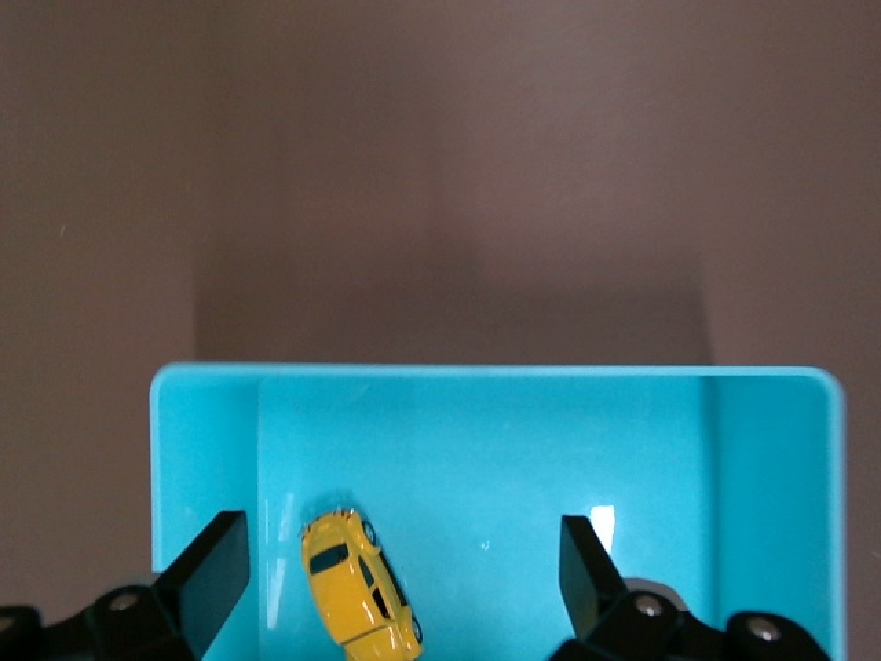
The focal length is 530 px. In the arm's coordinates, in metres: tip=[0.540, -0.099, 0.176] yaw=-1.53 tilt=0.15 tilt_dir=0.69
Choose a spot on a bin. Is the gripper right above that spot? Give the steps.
Bin: pixel (770, 455)
Spot straight below the gripper: (450, 426)
Error right in the image ~ 0.173 m
Error up in the image ~ -0.006 m
Image right, in the arm's axes = (cos(yaw), sin(yaw)) = (cos(-1.53), sin(-1.53)) = (0.041, -0.999)
Image up, in the arm's axes = (-sin(yaw), cos(yaw)) = (0.999, 0.041)
Move = error right * image right + error up * image up = 0.173 * (0.041, -0.999) + (-0.006) * (0.999, 0.041) = (0.001, -0.173) m
Target = tip + move = (0.540, -0.099) + (0.001, -0.173) = (0.541, -0.272) m
Length of the move = sqrt(0.001**2 + (-0.173)**2) = 0.173 m
Lined up (within 0.02 m)? 0.173 >= 0.02, so no
